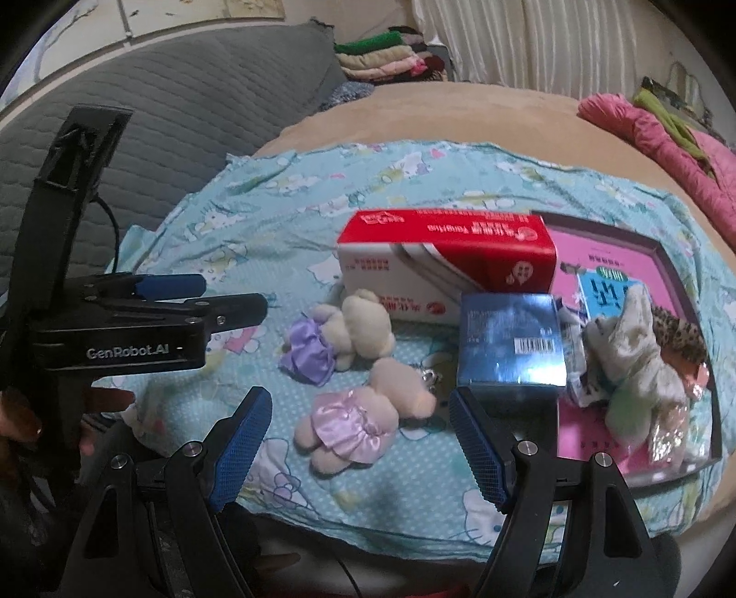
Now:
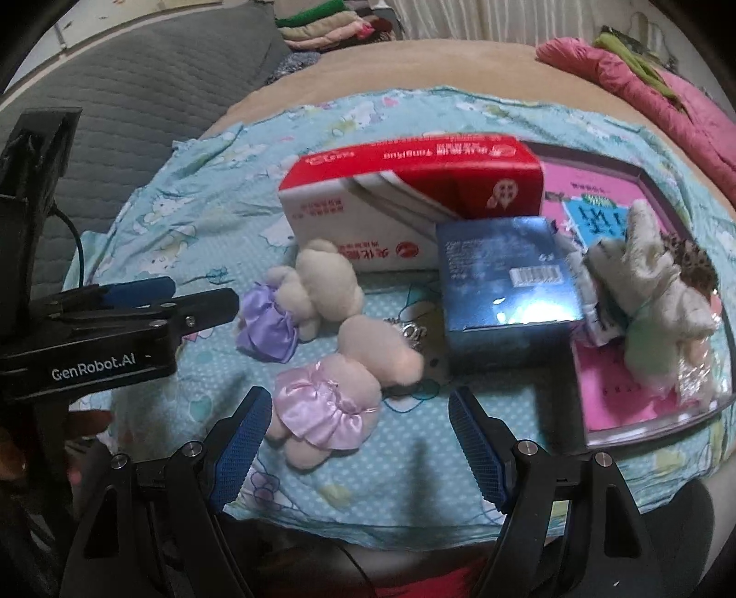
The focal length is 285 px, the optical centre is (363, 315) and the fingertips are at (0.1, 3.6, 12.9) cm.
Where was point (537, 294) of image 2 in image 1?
[533, 361]
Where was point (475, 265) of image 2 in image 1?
[487, 332]
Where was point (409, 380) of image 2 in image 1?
[422, 414]
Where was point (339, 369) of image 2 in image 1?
[368, 399]
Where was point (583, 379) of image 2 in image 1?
[563, 433]
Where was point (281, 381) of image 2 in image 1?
[319, 401]
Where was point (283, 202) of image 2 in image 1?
[339, 252]
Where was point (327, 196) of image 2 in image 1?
[377, 255]
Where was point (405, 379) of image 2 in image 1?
[419, 413]
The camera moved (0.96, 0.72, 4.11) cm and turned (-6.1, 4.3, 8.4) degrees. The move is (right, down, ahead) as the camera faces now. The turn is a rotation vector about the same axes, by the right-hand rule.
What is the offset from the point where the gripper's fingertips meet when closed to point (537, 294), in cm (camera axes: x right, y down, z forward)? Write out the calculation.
In image 1: (533, 361)
Lens distortion: too large to triangulate
Depth by eye ≈ 12.1 cm
Right of the camera ≈ 8.6 cm
Down from the camera ≈ -1.0 cm
From the fingertips = (right, down, depth) − fingertips = (8.6, -1.0, 12.1) − (0.1, 3.6, 12.9) = (8.5, -4.6, -0.8) cm
Between the fingers? no
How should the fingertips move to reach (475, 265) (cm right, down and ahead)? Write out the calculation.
In image 1: (487, 332)
Lens distortion: too large to triangulate
Depth by eye ≈ 13.9 cm
Right of the camera ≈ 5.9 cm
Down from the camera ≈ -2.6 cm
From the fingertips = (right, down, depth) − fingertips = (5.9, -2.6, 13.9) − (0.1, 3.6, 12.9) = (5.8, -6.2, 1.0) cm
Between the fingers? no
